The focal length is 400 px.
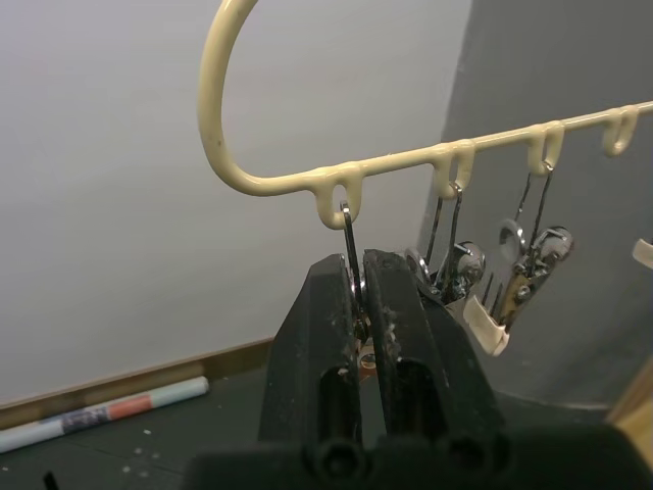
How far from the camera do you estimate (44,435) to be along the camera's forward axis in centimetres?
86.3

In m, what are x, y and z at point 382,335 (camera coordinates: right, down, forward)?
(0.010, 0.016, 0.070)

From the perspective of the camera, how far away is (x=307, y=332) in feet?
0.231

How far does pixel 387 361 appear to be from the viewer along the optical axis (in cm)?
6.5

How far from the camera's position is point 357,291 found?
3.60 inches

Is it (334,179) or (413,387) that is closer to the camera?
(413,387)

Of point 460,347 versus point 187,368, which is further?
point 187,368

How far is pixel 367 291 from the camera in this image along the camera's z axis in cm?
8.5

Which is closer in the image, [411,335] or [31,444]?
[411,335]

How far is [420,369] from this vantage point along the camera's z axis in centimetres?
6.3

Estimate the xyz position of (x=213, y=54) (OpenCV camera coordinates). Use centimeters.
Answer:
(-2.6, -4.2, 9.1)

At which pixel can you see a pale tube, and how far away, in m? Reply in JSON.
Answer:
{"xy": [102, 415], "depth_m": 0.911}

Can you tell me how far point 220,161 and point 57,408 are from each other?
1.055 meters

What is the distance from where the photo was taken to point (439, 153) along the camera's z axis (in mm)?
132

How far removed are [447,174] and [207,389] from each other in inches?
40.26

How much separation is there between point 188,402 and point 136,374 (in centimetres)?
14.7

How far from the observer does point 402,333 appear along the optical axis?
2.68 inches
